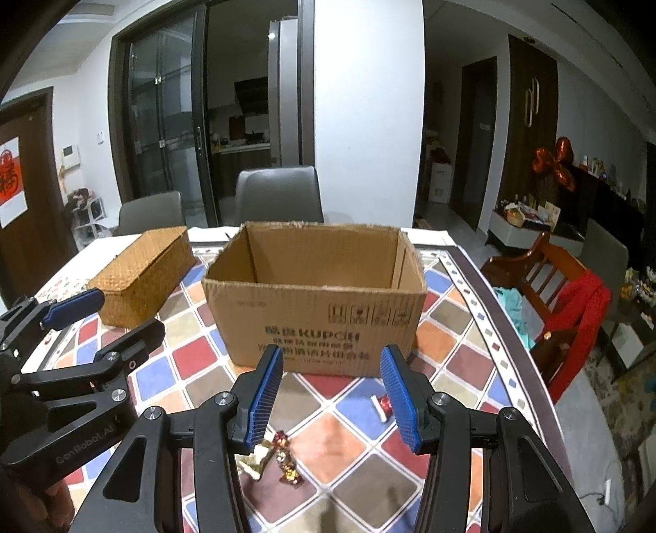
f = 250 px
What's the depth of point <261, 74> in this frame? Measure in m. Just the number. 2.46
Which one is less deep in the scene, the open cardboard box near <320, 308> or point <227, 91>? open cardboard box near <320, 308>
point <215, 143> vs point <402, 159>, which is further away point <215, 143>
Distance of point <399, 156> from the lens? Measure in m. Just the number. 1.25
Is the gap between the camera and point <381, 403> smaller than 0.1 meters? no
